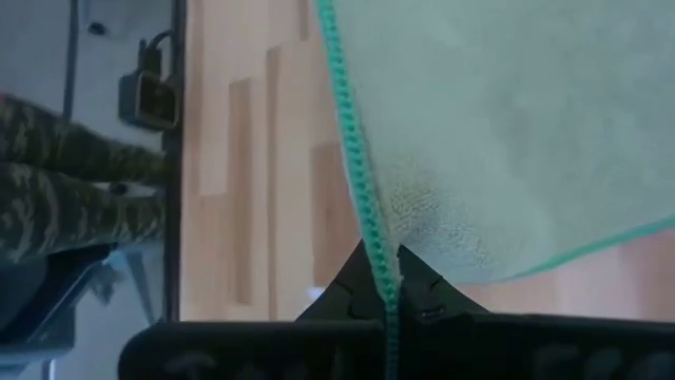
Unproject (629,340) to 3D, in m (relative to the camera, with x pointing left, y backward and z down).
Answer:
(-0.030, -0.035, 0.015)

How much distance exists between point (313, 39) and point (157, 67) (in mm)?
159

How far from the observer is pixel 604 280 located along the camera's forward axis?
8.74 inches

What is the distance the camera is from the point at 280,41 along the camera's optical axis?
32.4cm

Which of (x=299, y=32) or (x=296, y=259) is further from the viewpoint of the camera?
(x=299, y=32)

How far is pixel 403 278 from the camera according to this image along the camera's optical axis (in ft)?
0.254

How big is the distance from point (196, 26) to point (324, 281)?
0.963 feet

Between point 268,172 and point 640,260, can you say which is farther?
point 268,172

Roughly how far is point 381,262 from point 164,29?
1.284ft

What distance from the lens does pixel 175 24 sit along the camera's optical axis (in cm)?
36.8

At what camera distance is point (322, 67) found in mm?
307

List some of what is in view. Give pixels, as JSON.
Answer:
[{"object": "teal edging", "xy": [371, 248]}]

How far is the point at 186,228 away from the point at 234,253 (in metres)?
0.062

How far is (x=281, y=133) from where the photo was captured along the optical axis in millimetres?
312

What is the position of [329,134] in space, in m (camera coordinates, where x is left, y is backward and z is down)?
(0.008, -0.297, -0.050)

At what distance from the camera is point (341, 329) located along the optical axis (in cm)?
3.5

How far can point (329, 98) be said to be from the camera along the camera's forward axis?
30.0cm

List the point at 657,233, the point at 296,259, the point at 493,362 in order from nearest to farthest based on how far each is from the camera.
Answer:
the point at 493,362 < the point at 657,233 < the point at 296,259
